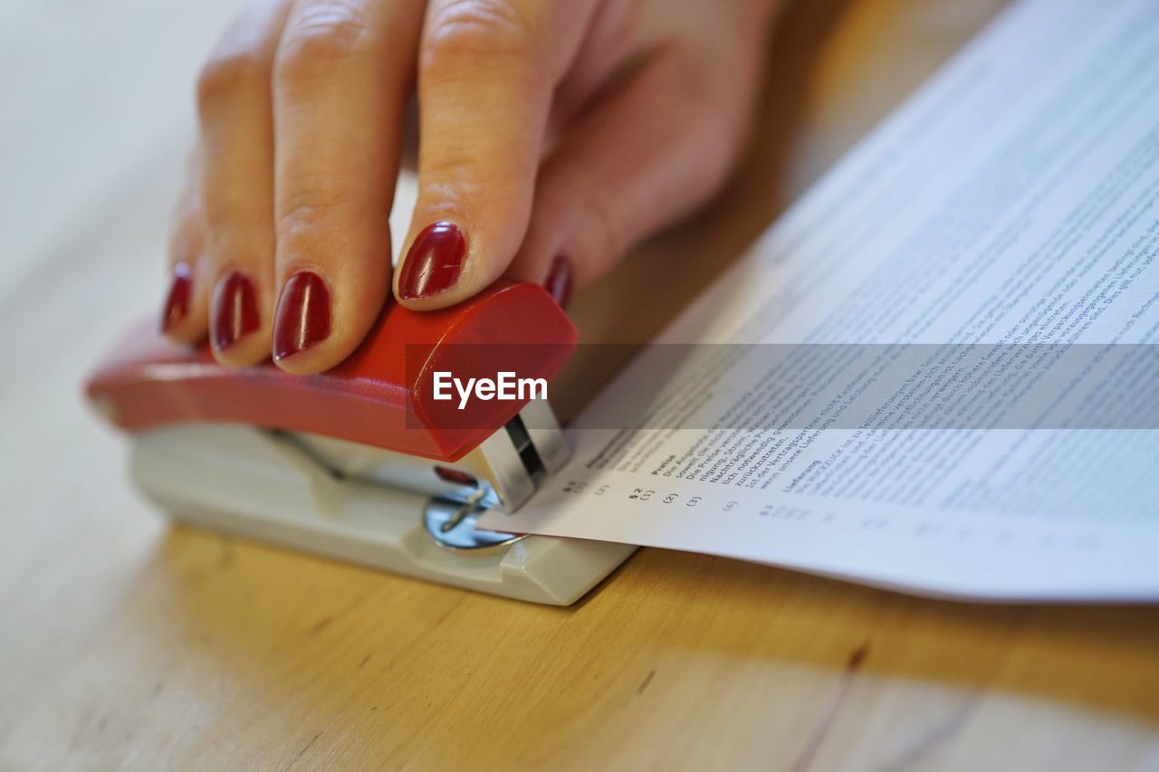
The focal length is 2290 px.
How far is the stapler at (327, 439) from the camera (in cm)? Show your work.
Edge pixels: (86, 399), (575, 347)
True size: about 6.9 cm
Size in pixels = sqrt((575 - 86)^2 + (399 - 347)^2) = 492 px
Depth = focal length * true size / size in pixels = 2290 * 6.9 / 492 = 32.1 cm
